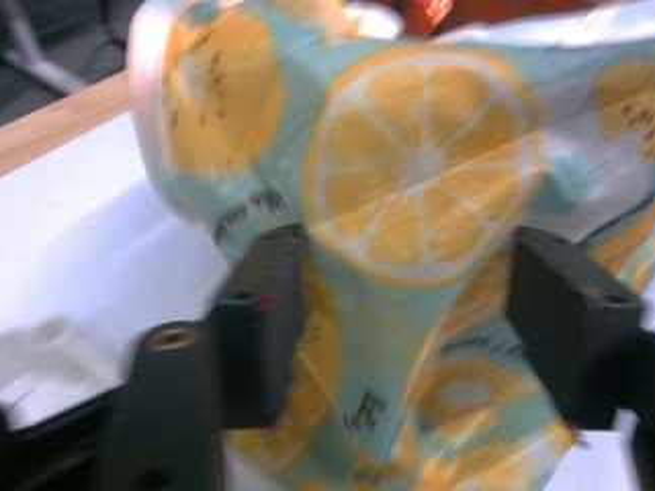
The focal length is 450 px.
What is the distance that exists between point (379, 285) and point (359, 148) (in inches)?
1.23

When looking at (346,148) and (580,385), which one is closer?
(580,385)

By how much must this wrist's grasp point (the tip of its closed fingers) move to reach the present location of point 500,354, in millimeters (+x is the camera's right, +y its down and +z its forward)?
(42, 32, 42)

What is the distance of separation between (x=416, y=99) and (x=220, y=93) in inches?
2.49

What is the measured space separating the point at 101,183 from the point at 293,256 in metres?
0.29

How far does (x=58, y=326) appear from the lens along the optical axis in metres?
0.21

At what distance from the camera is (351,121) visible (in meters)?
0.10

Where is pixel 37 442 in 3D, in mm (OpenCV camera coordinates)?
(-37, 26, 61)

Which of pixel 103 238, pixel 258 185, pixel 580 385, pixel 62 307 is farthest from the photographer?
pixel 103 238

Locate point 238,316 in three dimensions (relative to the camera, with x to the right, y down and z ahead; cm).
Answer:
(-1.4, 1.1, 7.2)

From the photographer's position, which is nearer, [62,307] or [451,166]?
[451,166]

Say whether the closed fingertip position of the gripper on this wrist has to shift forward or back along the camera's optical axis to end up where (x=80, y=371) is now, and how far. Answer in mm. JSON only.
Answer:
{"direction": "forward", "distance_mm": 110}

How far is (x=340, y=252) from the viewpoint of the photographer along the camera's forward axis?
102 millimetres

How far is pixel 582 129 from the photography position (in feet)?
0.34

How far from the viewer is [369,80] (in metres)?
0.10

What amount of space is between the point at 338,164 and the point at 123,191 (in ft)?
0.89

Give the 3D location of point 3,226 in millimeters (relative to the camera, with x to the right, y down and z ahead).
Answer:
(-208, -13, 303)

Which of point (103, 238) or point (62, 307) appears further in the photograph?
point (103, 238)

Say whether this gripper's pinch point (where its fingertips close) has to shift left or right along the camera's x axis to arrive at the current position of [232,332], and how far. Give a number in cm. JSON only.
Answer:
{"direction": "left", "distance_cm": 3.5}

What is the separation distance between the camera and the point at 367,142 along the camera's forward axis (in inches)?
3.90

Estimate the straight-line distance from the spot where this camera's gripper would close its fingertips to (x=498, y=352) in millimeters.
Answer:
65

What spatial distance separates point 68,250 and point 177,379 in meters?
0.27

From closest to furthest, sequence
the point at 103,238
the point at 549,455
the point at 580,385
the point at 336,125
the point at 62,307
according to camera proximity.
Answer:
the point at 580,385, the point at 336,125, the point at 549,455, the point at 62,307, the point at 103,238

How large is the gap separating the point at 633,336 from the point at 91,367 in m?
0.21

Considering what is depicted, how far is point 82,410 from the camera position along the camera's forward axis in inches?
2.53

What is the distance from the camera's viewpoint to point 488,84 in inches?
4.29

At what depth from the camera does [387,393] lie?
11.2 cm
